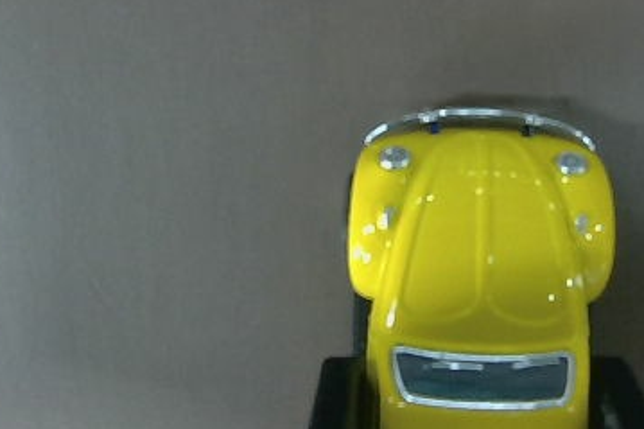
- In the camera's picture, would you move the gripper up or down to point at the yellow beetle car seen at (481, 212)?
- Up
